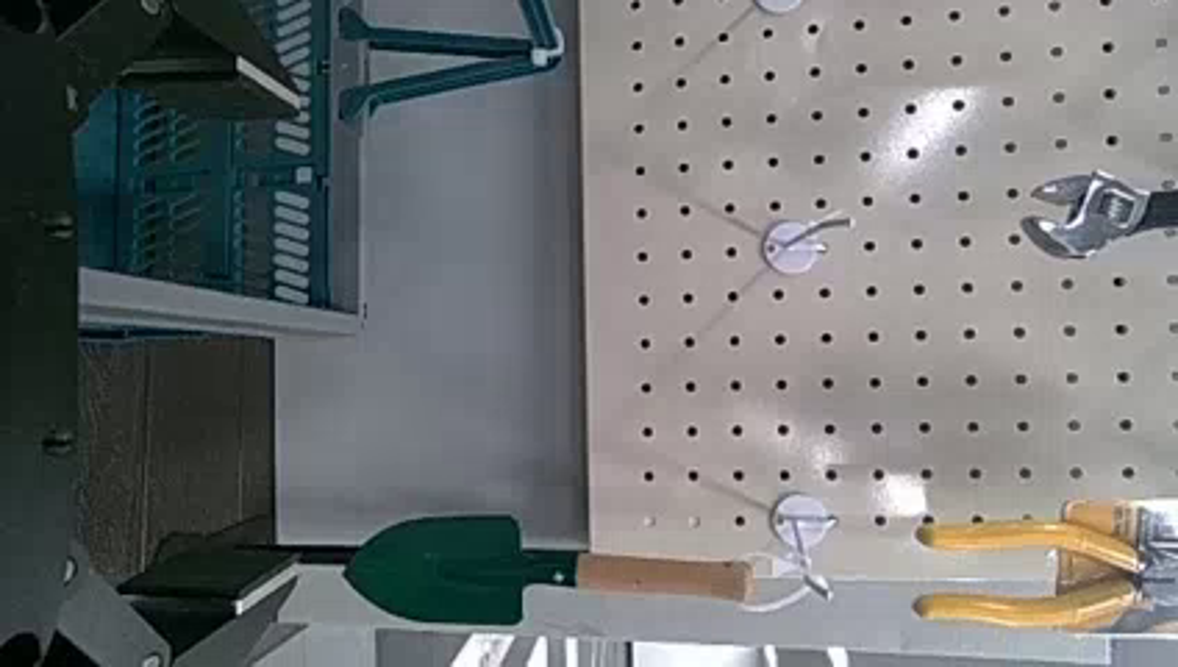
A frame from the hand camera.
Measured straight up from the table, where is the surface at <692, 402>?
33mm
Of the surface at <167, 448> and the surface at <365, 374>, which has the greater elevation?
The surface at <167, 448>
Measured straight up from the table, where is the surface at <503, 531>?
127mm
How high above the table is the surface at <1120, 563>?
107mm
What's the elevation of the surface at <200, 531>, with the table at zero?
71mm
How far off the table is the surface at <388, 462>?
0mm
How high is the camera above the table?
430mm
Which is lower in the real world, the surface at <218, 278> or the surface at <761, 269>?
The surface at <761, 269>
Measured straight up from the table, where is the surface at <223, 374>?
49mm
